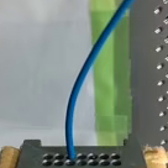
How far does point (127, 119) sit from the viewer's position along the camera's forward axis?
1.455 ft

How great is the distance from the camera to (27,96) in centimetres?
47.2

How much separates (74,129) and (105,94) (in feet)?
0.22

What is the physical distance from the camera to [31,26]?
0.42 m

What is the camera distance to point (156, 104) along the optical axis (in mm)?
426

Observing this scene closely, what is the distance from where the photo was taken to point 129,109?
43.6 centimetres

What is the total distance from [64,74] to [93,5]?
92 mm

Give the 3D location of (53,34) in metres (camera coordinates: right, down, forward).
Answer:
(-0.034, -0.056, 0.419)

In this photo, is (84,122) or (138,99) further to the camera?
(84,122)

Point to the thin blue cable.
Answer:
(82, 77)

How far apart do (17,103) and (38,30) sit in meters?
0.11

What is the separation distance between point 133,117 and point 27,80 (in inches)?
5.43

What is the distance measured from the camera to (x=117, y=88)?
427mm

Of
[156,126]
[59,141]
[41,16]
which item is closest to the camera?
[41,16]

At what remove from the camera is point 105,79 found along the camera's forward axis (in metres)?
0.42

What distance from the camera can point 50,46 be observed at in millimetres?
428

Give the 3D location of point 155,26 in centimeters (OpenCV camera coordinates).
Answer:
(7.2, -5.8, 38.4)

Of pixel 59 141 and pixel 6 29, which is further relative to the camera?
pixel 59 141
